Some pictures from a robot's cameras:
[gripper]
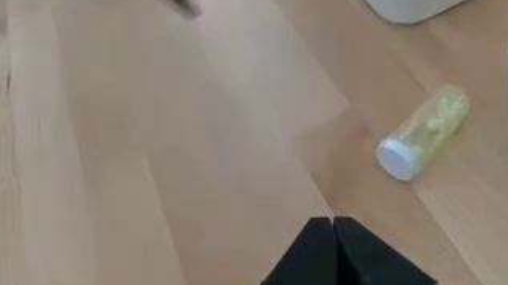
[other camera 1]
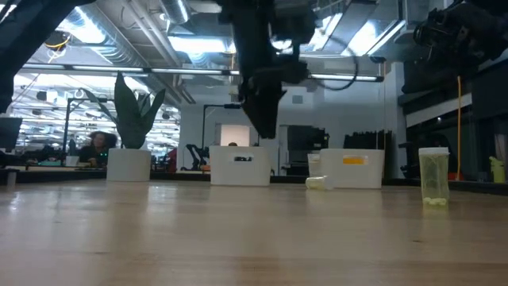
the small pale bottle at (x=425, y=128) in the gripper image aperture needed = 2.6 centimetres
